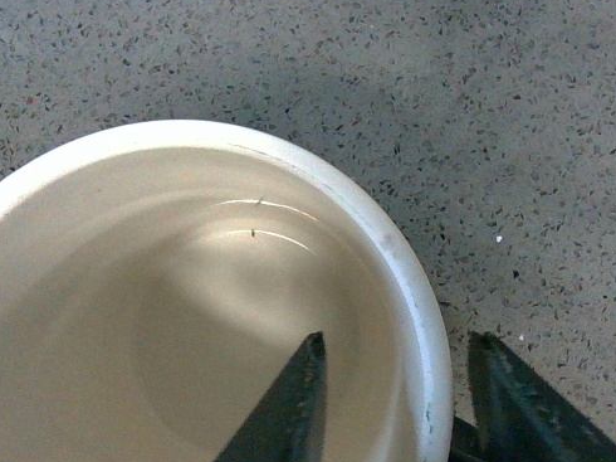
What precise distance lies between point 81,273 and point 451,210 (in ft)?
0.391

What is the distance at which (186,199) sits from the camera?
5.14 inches

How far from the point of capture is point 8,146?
18.5 cm

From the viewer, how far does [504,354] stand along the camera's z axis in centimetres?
8.4

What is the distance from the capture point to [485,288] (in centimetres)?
17.2

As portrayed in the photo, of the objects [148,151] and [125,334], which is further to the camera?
[125,334]

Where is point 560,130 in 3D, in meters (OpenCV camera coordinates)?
(0.093, -0.037, 0.178)

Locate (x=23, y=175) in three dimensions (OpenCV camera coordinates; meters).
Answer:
(-0.051, -0.010, 0.093)

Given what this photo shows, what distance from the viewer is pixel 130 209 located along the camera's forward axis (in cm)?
12.0

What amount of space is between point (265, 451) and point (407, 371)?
0.102 feet

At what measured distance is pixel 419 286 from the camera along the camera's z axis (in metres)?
0.087

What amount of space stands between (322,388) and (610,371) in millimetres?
133

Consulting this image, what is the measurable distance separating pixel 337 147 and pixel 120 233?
0.084 m

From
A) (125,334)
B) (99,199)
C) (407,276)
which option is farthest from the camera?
(125,334)

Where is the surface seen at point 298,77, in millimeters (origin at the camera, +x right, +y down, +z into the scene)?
(-3, -56, 184)

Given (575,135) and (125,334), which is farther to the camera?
(575,135)

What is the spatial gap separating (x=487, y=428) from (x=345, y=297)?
0.083m

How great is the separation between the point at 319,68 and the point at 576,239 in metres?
0.112

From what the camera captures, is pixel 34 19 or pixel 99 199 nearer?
pixel 99 199

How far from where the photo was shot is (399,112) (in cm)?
18.1

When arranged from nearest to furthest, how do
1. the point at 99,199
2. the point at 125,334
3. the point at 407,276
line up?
the point at 407,276 < the point at 99,199 < the point at 125,334

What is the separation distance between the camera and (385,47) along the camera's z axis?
18.5 cm

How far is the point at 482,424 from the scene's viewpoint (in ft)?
0.305
